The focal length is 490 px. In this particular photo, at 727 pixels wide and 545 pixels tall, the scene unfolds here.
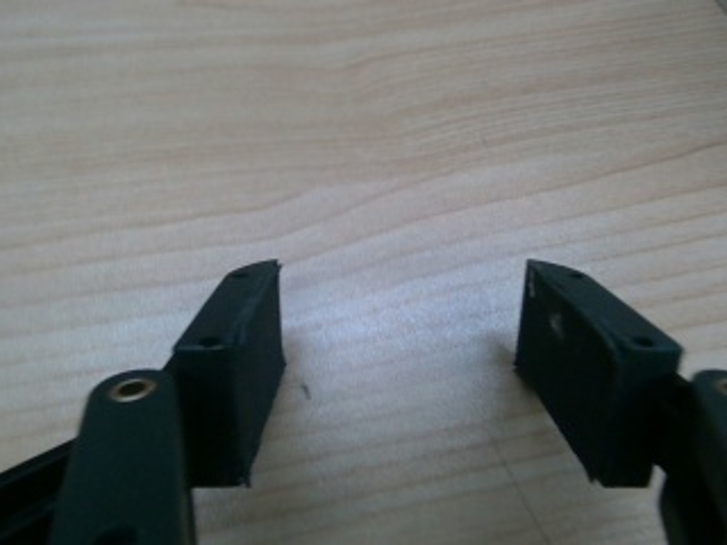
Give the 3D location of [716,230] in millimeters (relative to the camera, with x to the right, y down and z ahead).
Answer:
(90, -11, 126)

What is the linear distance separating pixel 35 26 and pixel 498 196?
166 millimetres

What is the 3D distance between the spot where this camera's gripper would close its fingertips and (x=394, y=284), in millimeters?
6

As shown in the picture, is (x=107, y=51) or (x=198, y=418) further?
(x=107, y=51)

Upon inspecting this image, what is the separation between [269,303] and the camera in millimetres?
84

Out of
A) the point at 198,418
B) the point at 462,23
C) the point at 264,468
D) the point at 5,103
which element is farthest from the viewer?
the point at 462,23

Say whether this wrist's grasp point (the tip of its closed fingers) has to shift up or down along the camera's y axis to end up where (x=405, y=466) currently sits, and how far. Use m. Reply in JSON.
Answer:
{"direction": "down", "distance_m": 0.031}

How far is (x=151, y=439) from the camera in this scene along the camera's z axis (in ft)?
0.184

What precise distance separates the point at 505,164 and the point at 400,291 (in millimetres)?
50

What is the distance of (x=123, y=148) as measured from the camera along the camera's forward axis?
0.454ft

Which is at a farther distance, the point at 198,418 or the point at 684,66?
the point at 684,66

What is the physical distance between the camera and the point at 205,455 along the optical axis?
71 mm

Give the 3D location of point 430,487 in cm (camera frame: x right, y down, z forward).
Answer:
(1.3, 4.1, 9.5)

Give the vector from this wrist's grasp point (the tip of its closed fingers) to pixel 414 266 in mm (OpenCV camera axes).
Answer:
(5, -9, 6)

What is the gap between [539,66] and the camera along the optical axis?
0.157 meters

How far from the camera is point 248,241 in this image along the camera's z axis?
12.3 cm

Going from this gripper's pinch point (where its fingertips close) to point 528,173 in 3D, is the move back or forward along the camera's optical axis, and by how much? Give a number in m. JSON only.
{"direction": "forward", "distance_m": 0.021}

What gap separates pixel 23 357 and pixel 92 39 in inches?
4.46

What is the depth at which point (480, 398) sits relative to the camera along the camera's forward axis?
0.341 ft

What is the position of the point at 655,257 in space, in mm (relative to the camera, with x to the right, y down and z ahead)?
(72, -4, 122)

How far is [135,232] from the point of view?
0.407 feet

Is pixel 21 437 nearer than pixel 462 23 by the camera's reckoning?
Yes

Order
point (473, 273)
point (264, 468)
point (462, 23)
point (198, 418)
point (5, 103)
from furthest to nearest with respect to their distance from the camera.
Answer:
1. point (462, 23)
2. point (5, 103)
3. point (473, 273)
4. point (264, 468)
5. point (198, 418)

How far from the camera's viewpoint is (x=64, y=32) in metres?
0.165

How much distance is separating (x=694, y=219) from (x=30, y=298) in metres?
0.166

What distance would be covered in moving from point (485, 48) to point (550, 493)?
13.4 centimetres

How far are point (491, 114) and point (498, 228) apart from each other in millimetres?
41
